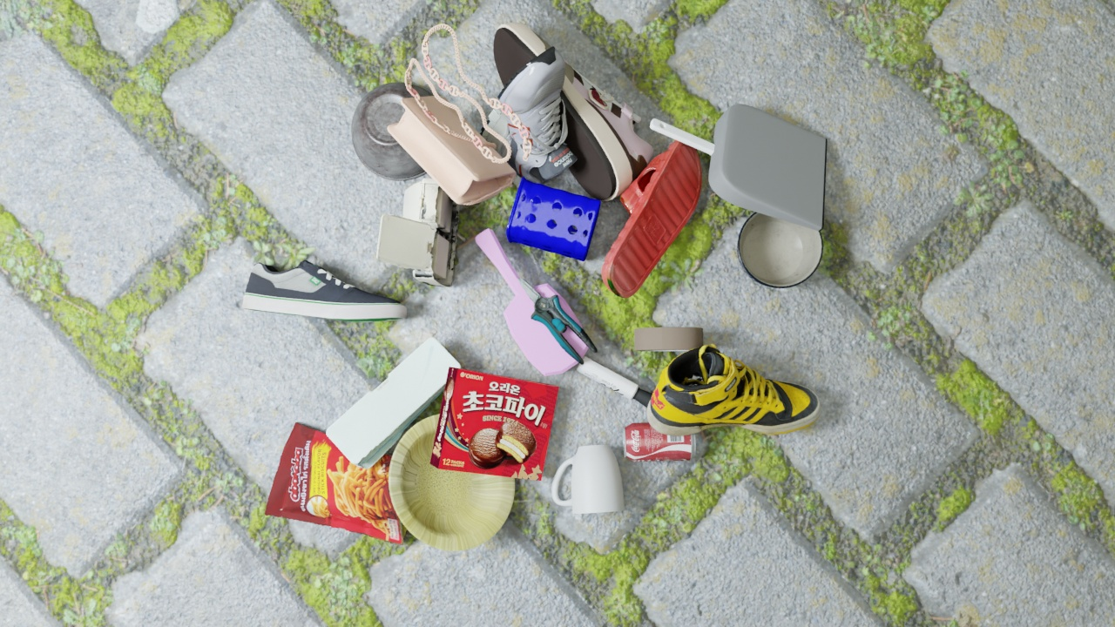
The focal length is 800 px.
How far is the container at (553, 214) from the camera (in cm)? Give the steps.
Edges: (511, 209), (593, 232)
Actual span parallel to the image plane: about 11.9 cm
Apparent span = sqrt((593 - 511)^2 + (232 - 209)^2) = 85 px
Distance = focal length * actual span / apparent span = 800 * 11.9 / 85 = 112.0 cm
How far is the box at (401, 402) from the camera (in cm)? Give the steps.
Edges: (342, 453), (452, 354)
Actual span parallel to the image plane: about 20.4 cm
Apparent span = sqrt((452 - 342)^2 + (453 - 354)^2) = 148 px
Distance = focal length * actual span / apparent span = 800 * 20.4 / 148 = 110.3 cm
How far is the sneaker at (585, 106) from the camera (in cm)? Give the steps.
Edges: (500, 24), (626, 188)
Actual span parallel to the image plane: about 29.2 cm
Apparent span = sqrt((626 - 500)^2 + (188 - 24)^2) = 207 px
Distance = focal length * actual span / apparent span = 800 * 29.2 / 207 = 112.9 cm
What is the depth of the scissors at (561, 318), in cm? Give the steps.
Edges: (520, 279), (594, 351)
Actual span parallel to the image plane: about 14.3 cm
Apparent span = sqrt((594 - 520)^2 + (351 - 279)^2) = 103 px
Distance = focal length * actual span / apparent span = 800 * 14.3 / 103 = 111.1 cm
